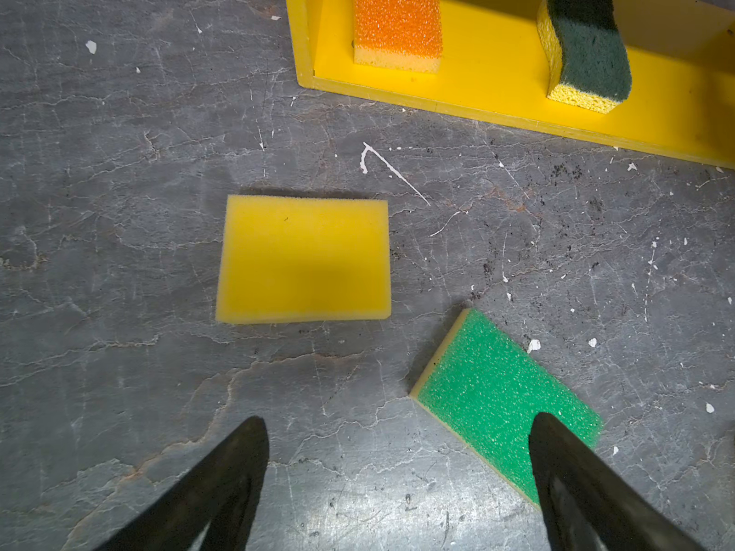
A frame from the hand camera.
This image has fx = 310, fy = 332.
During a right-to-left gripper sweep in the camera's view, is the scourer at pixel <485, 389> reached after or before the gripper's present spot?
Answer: Before.
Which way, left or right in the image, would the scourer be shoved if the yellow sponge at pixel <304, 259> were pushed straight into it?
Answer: Right.
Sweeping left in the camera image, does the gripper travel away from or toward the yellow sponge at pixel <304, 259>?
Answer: Toward.
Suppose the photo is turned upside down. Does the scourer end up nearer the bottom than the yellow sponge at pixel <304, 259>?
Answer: No.
